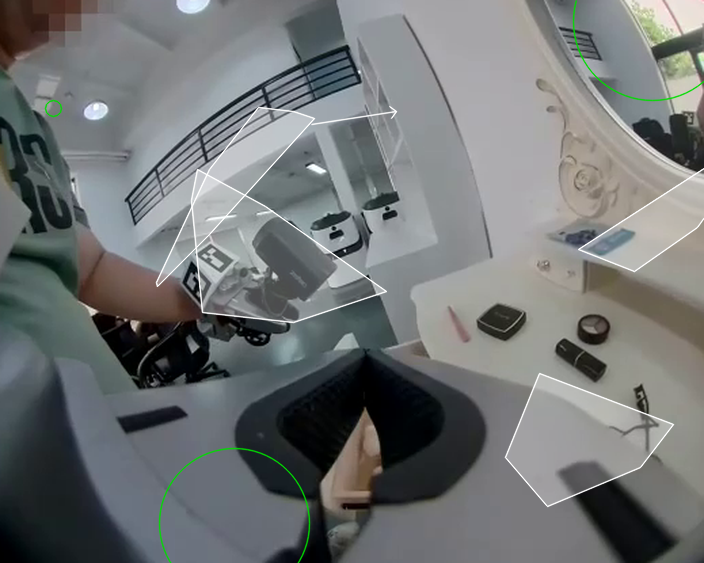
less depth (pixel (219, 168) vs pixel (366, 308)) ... Pixel (366, 308).
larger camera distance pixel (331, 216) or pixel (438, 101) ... Pixel (331, 216).
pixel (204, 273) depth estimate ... 0.28 meters.
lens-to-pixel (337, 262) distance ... 2.38 meters.
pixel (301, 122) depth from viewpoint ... 2.47 meters.
